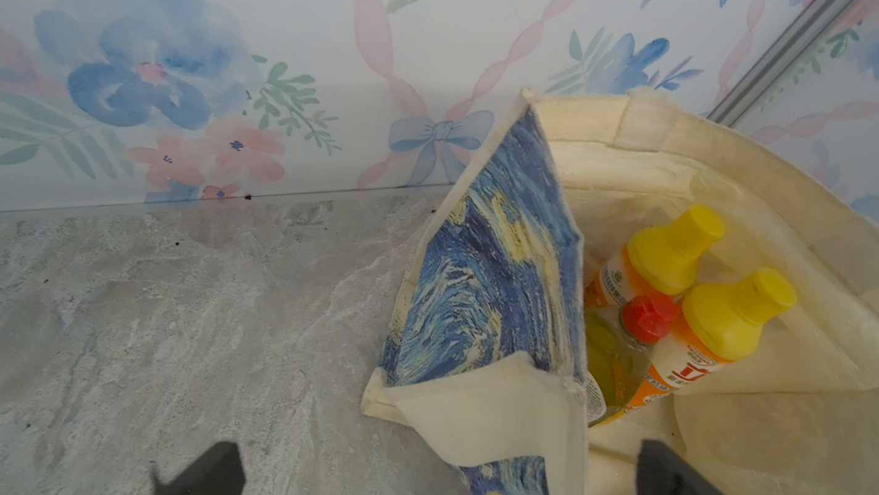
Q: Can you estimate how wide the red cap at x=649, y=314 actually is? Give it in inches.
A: 1.3 inches
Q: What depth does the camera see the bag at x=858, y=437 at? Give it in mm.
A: 291 millimetres
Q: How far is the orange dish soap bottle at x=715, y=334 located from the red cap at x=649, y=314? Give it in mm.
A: 55 millimetres
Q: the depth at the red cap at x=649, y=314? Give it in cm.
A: 27.9 centimetres
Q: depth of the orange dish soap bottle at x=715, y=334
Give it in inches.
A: 11.4 inches
